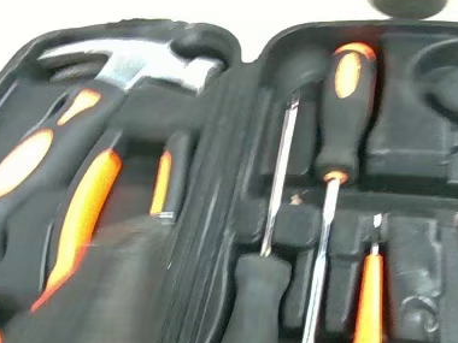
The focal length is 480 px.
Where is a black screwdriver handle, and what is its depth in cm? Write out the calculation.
Pixel: (347, 92)
Edges: (320, 108), (369, 115)
Apparent size = √((369 - 320)² + (115 - 108)²) = 49 px
Real size ≈ 2.3 cm
Distance from the camera = focal length · real size / apparent size = 480 · 2.3 / 49 = 22.5 cm
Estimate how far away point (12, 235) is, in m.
0.19
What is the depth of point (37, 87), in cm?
25.5
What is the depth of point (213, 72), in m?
0.25
